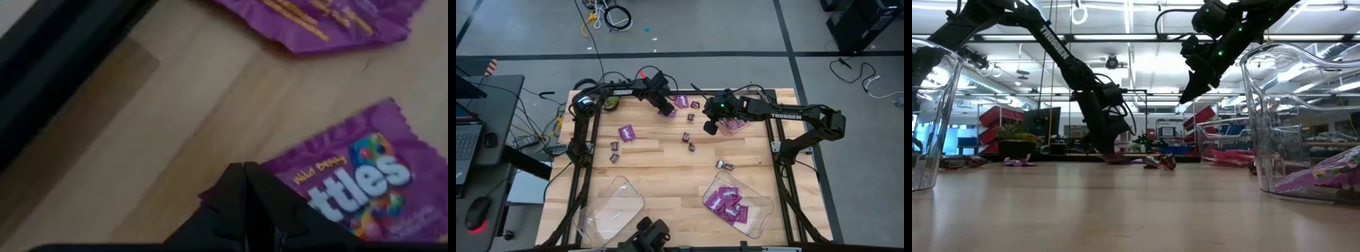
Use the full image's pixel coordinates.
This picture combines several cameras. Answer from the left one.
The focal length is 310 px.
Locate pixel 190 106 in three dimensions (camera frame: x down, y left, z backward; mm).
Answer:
(-7, 12, -110)

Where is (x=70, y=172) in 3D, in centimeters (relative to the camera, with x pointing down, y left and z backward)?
(1.6, 5.3, -10.3)

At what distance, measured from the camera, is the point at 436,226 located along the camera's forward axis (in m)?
0.11

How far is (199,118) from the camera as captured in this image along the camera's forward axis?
4.33 inches

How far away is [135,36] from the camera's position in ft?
0.35

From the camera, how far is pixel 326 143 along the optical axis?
4.40 inches

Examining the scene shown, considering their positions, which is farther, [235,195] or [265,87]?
[265,87]

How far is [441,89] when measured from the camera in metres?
0.12

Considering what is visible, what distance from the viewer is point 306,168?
108 mm

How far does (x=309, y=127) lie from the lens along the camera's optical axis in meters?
0.12

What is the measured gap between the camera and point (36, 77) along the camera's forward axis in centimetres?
8.6

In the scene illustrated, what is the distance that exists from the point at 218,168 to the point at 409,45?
9.0 cm

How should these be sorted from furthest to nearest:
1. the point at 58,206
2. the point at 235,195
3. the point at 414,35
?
the point at 414,35 → the point at 58,206 → the point at 235,195

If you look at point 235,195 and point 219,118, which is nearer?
point 235,195

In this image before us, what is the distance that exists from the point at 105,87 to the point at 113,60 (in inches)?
0.40

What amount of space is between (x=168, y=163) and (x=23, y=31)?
0.197 ft

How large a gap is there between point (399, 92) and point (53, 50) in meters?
0.12
